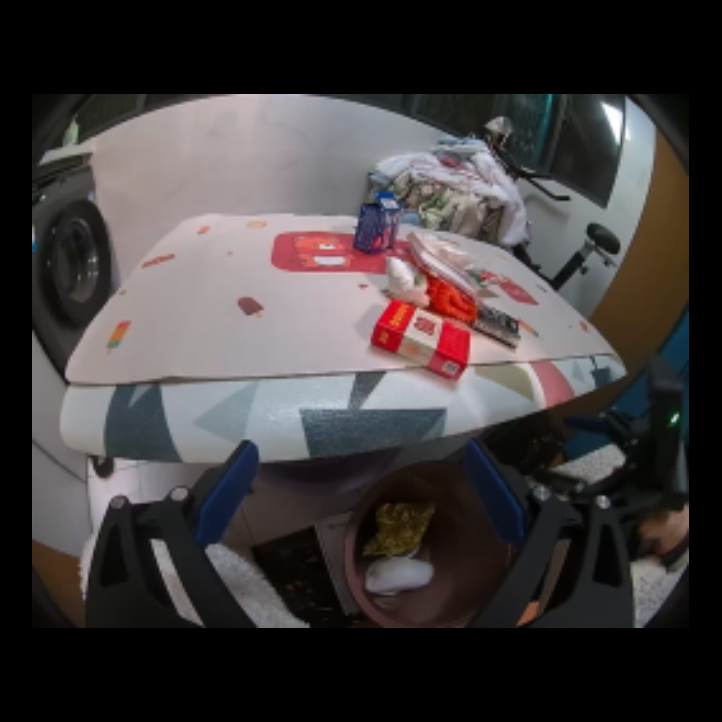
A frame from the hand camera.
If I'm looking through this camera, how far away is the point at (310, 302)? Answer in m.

0.270

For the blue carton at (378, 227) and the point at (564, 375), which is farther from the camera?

blue carton at (378, 227)

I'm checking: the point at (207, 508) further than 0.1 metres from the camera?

No

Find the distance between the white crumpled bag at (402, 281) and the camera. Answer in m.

0.274

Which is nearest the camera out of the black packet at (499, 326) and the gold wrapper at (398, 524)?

black packet

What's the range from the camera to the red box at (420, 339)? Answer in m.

0.213

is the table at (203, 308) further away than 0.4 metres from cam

No

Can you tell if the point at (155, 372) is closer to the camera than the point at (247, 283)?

Yes

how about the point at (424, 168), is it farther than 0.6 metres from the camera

Yes

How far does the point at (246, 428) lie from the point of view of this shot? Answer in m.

0.163

